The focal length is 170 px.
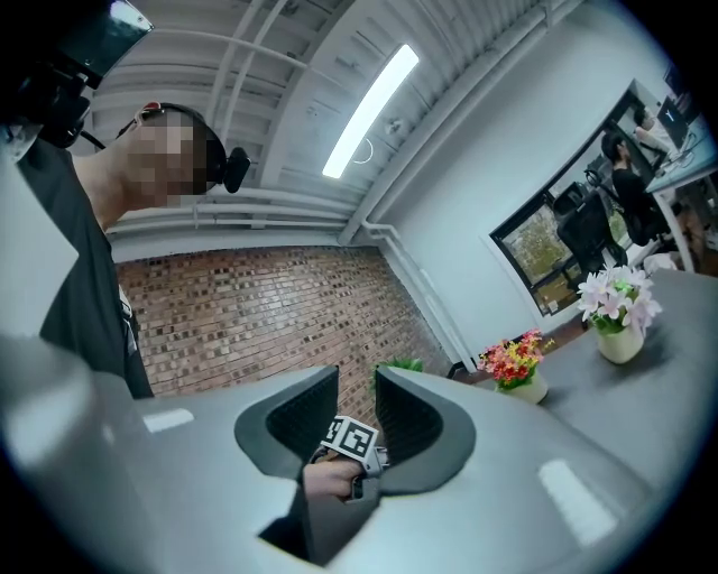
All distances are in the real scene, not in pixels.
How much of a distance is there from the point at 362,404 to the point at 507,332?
75.04 inches

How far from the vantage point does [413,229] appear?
91.62 inches

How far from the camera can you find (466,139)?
1.579 metres

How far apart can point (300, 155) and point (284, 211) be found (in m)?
0.648

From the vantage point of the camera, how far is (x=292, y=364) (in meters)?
1.168

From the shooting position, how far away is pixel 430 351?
6.991ft

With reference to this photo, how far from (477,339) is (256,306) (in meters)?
2.558

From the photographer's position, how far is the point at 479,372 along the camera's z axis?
1.733m

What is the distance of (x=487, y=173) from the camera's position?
154.5cm

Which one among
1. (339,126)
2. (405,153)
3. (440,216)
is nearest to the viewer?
(339,126)

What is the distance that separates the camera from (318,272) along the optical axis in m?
1.835

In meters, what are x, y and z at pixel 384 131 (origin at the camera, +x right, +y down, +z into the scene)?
(0.318, -1.840, 1.633)

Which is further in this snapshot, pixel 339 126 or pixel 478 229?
pixel 478 229

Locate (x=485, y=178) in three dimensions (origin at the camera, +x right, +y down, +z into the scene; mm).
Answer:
(1547, -1277, 1580)

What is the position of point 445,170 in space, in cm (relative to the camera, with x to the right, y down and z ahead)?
(117.2, -150.3, 186.7)

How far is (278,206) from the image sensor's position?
148.1 cm

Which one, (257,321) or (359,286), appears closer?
(257,321)

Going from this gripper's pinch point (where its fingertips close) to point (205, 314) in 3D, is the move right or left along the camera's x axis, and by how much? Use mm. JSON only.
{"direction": "left", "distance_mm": 1111}

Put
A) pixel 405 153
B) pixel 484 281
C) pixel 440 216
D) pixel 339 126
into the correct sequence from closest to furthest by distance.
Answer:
1. pixel 339 126
2. pixel 405 153
3. pixel 484 281
4. pixel 440 216

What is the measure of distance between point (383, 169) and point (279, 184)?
57.61 inches

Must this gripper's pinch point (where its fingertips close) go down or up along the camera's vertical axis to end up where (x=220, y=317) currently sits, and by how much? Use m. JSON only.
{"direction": "down", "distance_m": 0.201}

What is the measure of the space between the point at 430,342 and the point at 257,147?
307.6cm

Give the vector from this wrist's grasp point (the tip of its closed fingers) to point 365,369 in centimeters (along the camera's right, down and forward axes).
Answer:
(7.4, 74.5, 137.0)

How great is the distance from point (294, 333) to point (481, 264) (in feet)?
7.200

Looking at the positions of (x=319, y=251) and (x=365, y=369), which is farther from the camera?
(x=319, y=251)

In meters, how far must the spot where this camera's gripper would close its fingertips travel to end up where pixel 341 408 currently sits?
1.409

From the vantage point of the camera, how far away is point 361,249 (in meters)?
2.584
